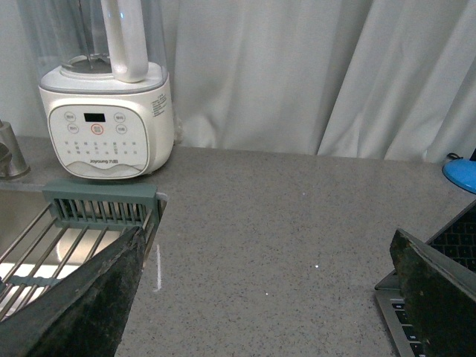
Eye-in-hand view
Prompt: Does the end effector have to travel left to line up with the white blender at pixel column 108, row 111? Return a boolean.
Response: true

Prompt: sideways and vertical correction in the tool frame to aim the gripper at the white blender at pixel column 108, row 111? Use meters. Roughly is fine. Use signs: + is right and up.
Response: [-0.21, -0.06]

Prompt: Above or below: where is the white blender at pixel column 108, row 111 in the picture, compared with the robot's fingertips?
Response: above

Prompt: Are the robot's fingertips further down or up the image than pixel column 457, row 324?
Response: up

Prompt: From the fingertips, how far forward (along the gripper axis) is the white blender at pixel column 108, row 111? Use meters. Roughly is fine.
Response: 0.36

